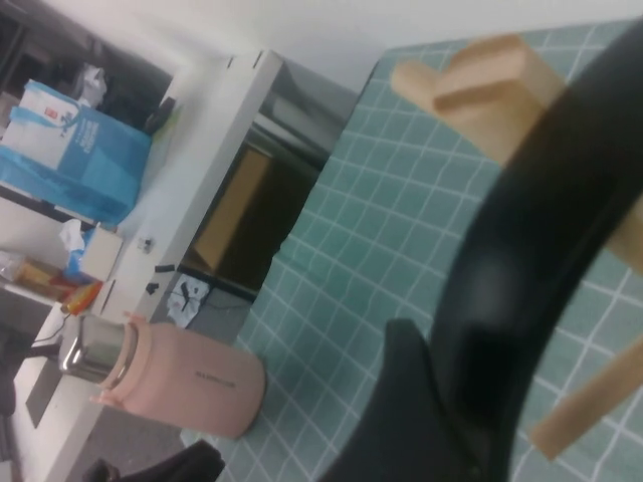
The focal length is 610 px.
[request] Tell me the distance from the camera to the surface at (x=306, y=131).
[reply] 1.25 m
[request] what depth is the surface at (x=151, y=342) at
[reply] 0.65 m
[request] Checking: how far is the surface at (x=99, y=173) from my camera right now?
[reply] 1.28 m
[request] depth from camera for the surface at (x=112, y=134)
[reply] 1.31 m
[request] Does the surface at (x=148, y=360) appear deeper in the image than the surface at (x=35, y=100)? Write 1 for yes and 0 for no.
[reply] 0
